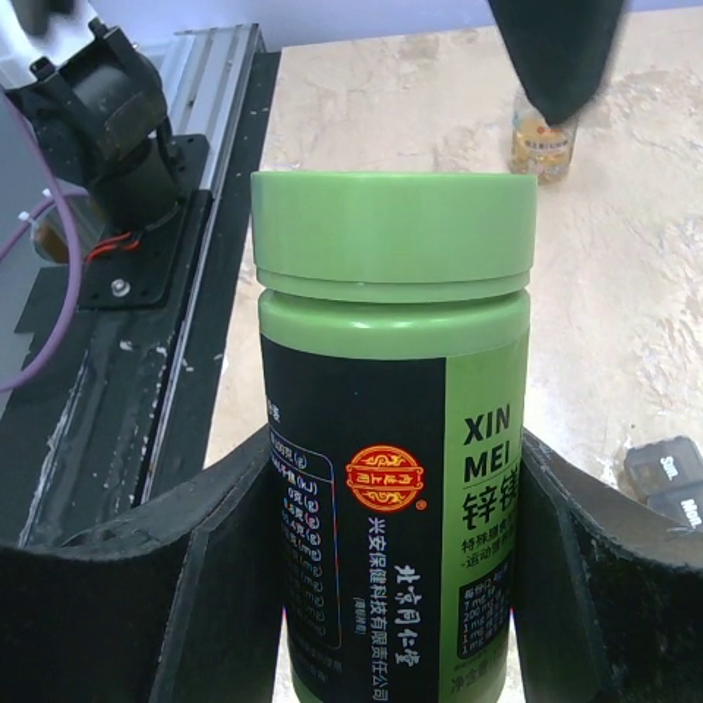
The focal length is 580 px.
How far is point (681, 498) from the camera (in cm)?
30.7
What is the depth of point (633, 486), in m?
0.331
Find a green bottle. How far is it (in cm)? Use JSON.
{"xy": [394, 306], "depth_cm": 8.5}
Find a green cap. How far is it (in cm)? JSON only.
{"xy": [371, 237], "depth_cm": 8.0}
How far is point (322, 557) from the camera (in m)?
0.099
